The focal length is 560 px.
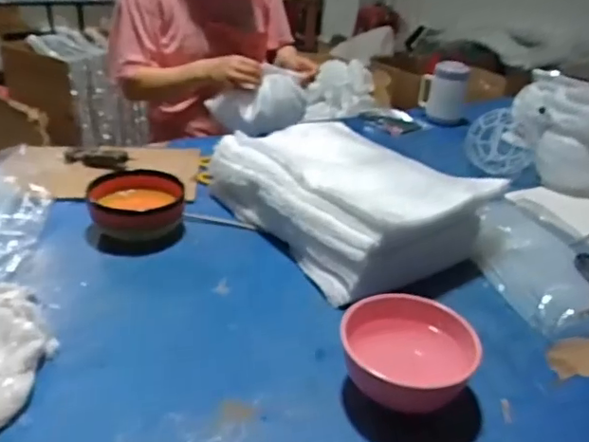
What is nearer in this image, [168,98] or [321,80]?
[168,98]

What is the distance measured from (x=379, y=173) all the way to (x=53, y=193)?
0.546 m

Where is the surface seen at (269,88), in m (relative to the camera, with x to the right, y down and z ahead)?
(-0.054, -0.292, 1.240)

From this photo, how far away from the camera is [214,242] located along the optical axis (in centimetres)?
89.8

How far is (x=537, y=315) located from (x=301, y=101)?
72.3 centimetres

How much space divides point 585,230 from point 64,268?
88.3 cm

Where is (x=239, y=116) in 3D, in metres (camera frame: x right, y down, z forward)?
(-0.123, -0.234, 1.260)

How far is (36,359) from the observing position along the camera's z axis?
2.020ft

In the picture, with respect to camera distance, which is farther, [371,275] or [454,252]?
[454,252]

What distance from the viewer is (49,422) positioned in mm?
577

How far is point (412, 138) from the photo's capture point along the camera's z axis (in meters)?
1.344

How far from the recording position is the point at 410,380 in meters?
0.611

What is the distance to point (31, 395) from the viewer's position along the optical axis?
23.55 inches

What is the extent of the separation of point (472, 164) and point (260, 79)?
50.1 centimetres

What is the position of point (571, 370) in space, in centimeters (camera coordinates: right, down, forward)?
(33.5, 18.1, 66.7)

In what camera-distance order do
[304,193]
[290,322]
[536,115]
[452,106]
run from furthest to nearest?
1. [452,106]
2. [536,115]
3. [304,193]
4. [290,322]

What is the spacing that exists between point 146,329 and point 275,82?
0.702 m

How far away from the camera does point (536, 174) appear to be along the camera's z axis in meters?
1.186

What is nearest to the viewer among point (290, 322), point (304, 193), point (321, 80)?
point (290, 322)

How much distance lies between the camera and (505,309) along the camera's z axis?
78.4 cm

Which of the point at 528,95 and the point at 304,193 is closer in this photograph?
the point at 304,193

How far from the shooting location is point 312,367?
0.658 m

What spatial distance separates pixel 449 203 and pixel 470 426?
30.5 centimetres
